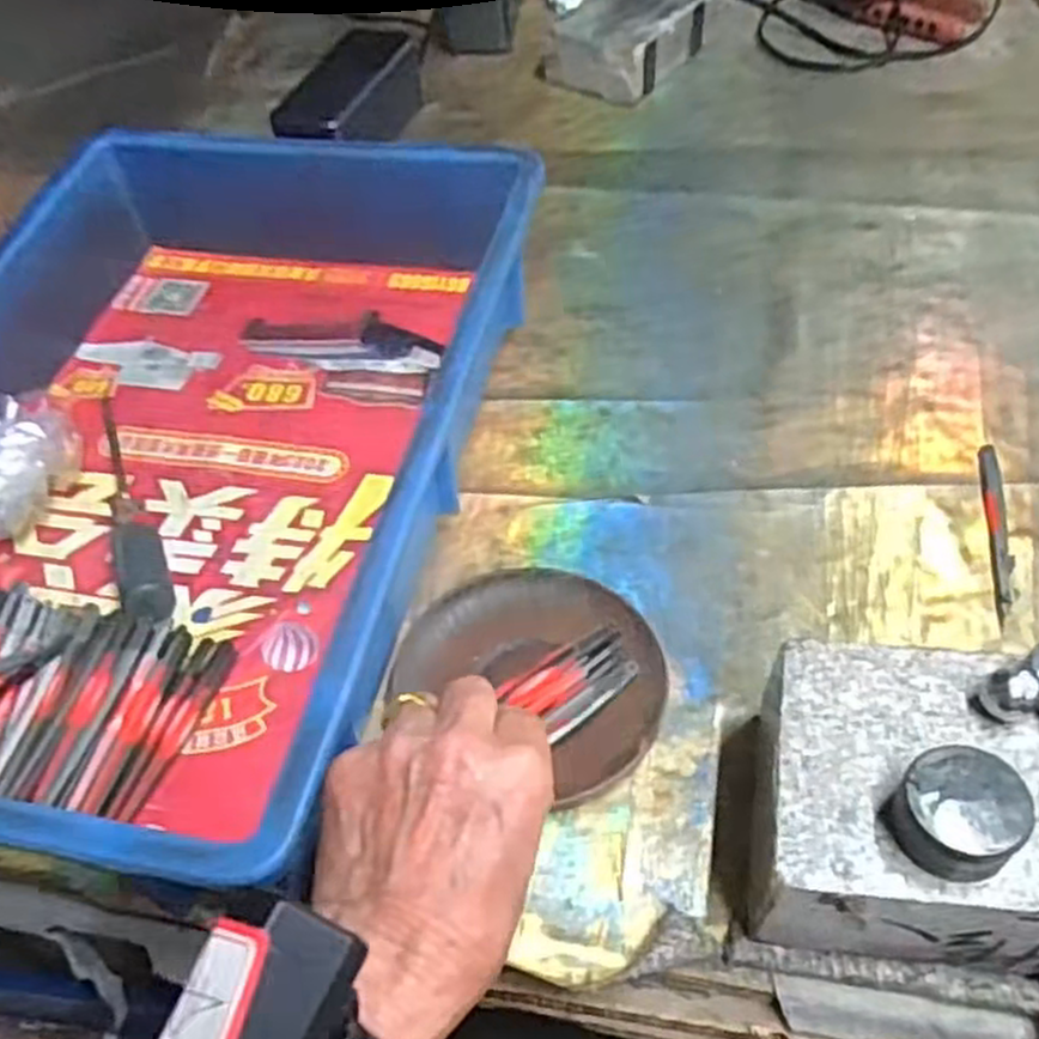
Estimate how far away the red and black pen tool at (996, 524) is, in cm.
44.6
